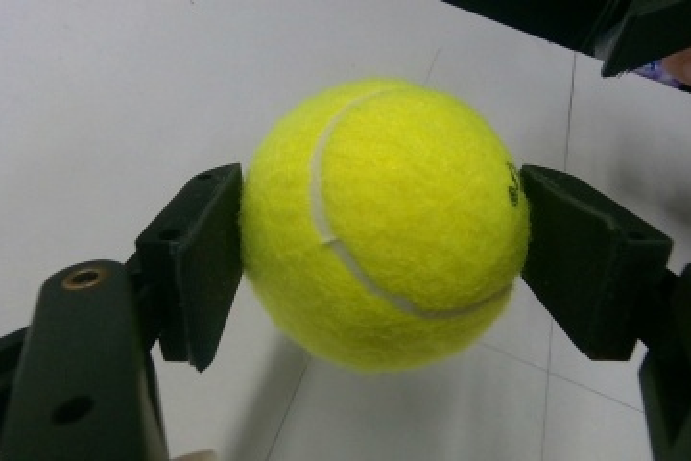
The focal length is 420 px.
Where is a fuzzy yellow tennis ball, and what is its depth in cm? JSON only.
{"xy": [384, 208], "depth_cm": 6.5}
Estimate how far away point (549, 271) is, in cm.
8.9
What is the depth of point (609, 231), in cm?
7.3
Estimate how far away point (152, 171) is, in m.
0.183
